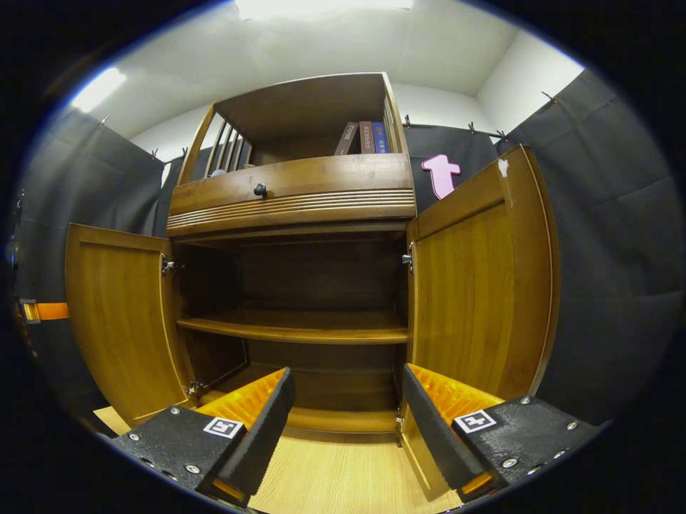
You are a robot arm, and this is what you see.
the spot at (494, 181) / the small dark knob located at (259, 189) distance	40.4 cm
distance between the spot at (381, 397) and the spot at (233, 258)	76.6 cm
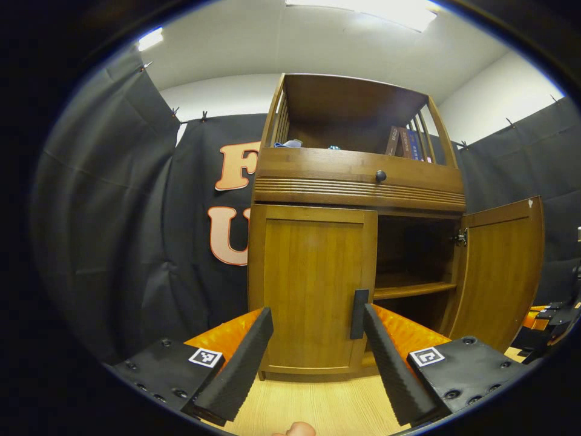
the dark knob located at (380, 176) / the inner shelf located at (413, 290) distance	32.9 cm
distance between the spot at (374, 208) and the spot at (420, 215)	12.5 cm
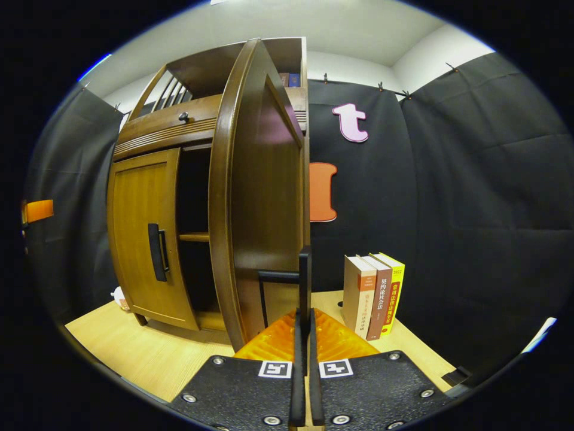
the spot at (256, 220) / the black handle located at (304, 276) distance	7.6 cm
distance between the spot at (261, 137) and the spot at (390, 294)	53.2 cm
